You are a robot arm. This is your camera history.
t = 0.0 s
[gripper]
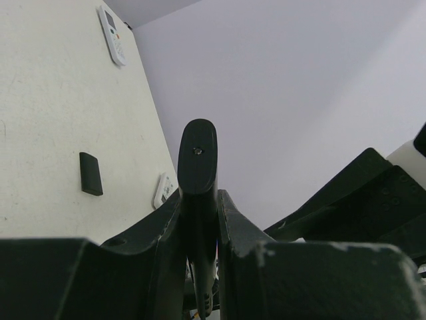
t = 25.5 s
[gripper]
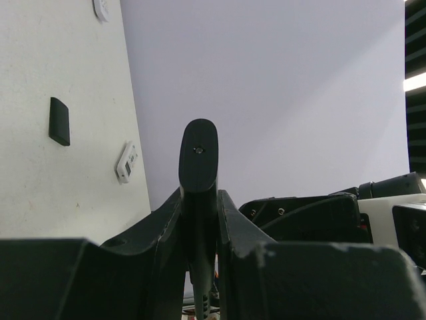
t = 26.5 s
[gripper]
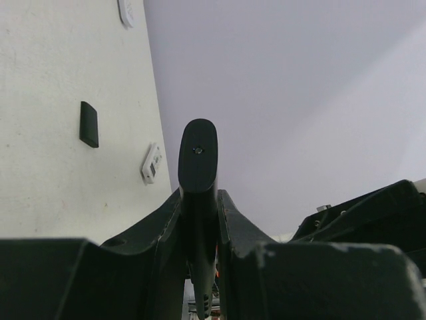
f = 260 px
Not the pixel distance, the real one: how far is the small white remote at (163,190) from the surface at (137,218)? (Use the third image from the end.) 13.5 cm
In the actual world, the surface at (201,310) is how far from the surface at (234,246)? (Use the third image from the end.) 13.1 cm
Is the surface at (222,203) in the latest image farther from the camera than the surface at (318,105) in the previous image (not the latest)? No
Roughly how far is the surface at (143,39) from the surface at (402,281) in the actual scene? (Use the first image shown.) 99.6 cm
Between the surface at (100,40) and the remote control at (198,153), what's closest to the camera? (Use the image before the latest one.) The remote control at (198,153)
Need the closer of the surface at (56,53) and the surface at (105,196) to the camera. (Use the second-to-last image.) The surface at (56,53)
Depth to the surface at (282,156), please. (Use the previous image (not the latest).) 85.3 cm
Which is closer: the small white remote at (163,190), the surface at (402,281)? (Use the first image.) The surface at (402,281)
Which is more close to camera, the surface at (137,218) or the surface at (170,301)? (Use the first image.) The surface at (170,301)
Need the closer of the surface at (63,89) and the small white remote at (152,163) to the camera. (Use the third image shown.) The surface at (63,89)
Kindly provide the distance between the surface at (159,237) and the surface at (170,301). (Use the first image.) 2.0 cm
